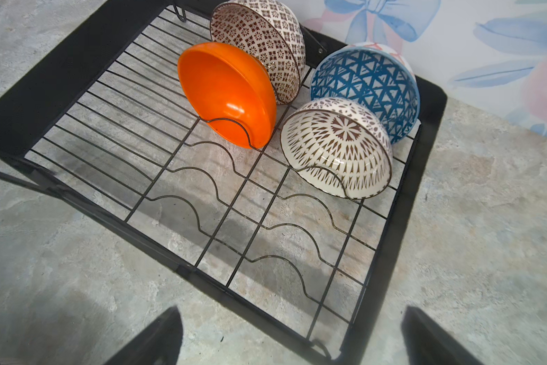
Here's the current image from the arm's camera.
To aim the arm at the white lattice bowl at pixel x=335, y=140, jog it 5 cm right and 1 cm up.
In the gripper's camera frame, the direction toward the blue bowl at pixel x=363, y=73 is up.
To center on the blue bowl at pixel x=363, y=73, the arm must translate right.
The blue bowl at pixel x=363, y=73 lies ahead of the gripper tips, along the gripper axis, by 24 cm.
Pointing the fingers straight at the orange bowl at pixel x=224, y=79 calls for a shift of 7 cm left and 7 cm up.
